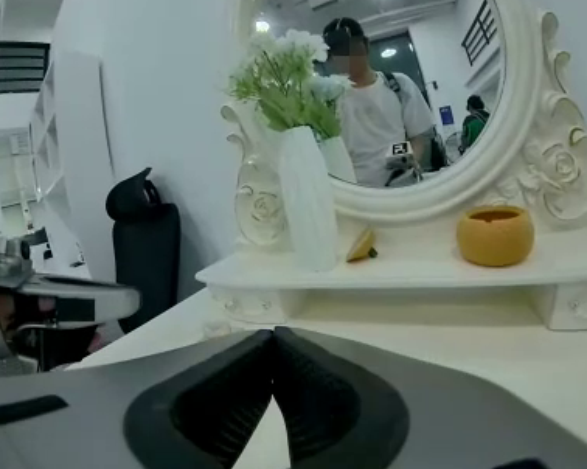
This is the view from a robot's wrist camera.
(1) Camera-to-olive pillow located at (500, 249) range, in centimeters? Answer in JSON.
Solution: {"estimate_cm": null}
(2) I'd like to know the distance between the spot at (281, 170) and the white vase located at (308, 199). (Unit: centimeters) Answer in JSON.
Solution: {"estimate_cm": 5.9}
